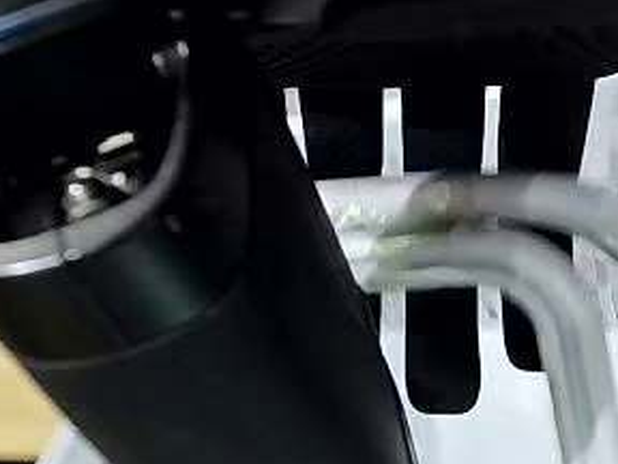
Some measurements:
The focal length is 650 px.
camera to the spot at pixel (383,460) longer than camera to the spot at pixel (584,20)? Yes
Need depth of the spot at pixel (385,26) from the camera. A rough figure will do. The distance between the lens and the spot at pixel (385,26) is 6cm.
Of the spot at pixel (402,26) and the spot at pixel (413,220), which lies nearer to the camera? Looking at the spot at pixel (402,26) and the spot at pixel (413,220), the camera sits closer to the spot at pixel (402,26).
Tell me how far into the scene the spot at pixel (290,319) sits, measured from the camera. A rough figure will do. The depth of the spot at pixel (290,319) is 7cm.
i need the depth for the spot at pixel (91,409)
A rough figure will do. The camera is separated from the spot at pixel (91,409) by 7cm.
